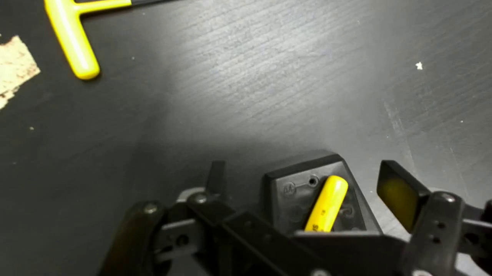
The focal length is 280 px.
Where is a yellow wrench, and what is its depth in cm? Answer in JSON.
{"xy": [327, 202], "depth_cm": 17.5}
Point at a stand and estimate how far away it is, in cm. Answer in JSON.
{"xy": [286, 202], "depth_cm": 18.4}
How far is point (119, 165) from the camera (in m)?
0.182
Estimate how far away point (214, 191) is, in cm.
12.4
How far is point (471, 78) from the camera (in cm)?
21.9
